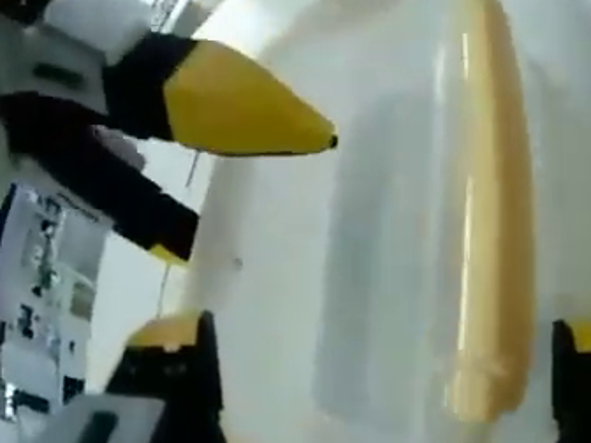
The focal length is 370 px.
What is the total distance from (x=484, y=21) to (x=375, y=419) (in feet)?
0.559

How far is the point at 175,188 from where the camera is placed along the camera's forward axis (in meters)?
0.511

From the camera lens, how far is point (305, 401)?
19.9cm

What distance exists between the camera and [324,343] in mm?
200

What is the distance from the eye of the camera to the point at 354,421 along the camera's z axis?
168 mm

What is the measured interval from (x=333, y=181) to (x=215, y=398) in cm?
16.8

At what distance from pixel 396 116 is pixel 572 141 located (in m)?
0.108

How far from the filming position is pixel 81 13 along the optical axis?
0.085m

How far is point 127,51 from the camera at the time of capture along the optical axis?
0.088m

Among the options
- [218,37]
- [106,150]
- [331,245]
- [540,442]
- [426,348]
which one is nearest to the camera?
[540,442]

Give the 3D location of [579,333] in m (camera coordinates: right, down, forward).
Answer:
(0.076, 0.036, 0.078)

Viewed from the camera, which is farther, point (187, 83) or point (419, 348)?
point (419, 348)

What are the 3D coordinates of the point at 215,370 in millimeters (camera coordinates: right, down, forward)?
(-24, 42, 98)

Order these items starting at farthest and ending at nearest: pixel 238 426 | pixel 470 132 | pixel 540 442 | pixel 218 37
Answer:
pixel 218 37, pixel 238 426, pixel 540 442, pixel 470 132

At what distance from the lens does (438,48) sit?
193 mm

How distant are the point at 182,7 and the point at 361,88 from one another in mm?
2960

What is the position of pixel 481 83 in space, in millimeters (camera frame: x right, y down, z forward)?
(41, -31, 72)

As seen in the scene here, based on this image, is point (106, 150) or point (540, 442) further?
point (106, 150)

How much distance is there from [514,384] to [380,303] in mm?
118

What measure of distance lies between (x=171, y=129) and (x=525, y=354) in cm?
10.3

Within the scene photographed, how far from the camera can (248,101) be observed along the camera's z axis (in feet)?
0.305

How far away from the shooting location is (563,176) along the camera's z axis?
0.118 m

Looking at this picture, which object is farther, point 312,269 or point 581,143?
point 312,269
